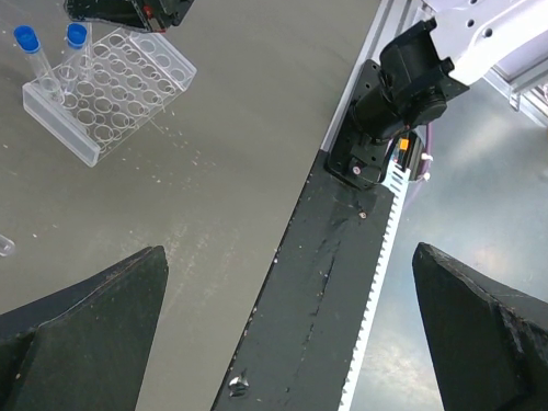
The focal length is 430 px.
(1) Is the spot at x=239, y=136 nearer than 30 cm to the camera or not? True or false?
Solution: False
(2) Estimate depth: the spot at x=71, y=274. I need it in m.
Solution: 0.344 m
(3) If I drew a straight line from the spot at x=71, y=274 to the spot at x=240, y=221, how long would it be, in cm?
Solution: 15.7 cm
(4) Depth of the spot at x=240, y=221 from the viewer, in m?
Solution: 0.427 m
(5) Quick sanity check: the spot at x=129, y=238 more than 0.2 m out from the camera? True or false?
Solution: True
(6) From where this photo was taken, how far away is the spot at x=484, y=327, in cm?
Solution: 9.3 cm
